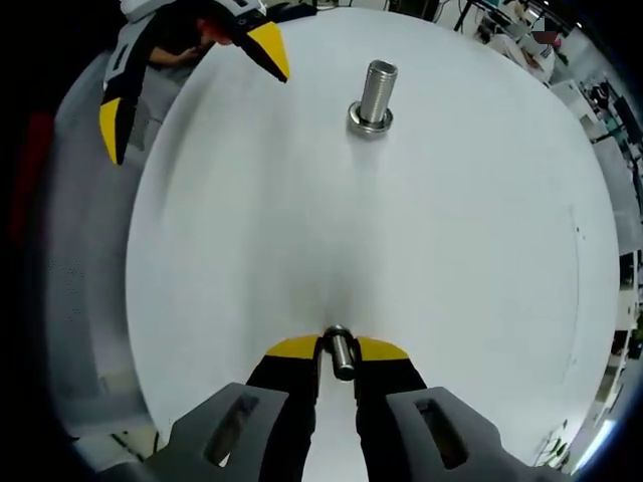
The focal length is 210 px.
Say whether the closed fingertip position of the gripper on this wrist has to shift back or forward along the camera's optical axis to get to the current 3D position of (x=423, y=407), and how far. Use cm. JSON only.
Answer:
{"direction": "back", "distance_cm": 7.6}

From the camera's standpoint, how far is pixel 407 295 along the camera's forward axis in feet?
0.46

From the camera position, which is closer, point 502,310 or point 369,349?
point 369,349

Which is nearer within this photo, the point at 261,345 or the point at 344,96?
the point at 261,345

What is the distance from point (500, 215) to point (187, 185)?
0.947ft

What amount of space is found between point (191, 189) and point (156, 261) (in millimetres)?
72

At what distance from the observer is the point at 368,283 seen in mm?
142

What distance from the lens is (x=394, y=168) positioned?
15.6cm

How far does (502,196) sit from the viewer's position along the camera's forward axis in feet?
0.51

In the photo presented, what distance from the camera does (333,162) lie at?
0.16 m

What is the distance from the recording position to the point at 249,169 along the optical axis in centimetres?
15.5

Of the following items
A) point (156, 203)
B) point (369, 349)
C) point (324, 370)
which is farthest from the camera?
point (156, 203)

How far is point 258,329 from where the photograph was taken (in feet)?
0.45

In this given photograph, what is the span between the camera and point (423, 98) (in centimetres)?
17.1

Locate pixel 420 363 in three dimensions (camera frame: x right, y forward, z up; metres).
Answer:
(0.069, 0.132, -0.088)

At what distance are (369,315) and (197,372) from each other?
0.15m

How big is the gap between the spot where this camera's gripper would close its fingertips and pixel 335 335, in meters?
0.005

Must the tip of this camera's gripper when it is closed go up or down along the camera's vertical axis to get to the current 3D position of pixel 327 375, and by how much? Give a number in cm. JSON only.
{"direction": "down", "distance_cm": 3.0}

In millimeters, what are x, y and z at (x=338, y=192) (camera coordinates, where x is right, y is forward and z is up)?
(7, 152, 39)

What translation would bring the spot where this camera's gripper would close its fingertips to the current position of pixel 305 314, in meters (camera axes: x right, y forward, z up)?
(-0.020, 0.013, 0.015)

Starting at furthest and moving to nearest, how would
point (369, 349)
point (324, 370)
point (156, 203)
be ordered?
point (156, 203)
point (324, 370)
point (369, 349)

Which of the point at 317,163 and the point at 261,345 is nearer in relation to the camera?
the point at 261,345

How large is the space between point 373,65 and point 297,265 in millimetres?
144

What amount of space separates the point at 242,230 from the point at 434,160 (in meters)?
0.17

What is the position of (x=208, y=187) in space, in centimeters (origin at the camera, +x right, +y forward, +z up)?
(-10.1, 15.3, 4.9)

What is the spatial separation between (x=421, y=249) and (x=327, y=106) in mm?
149

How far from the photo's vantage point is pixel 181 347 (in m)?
0.13
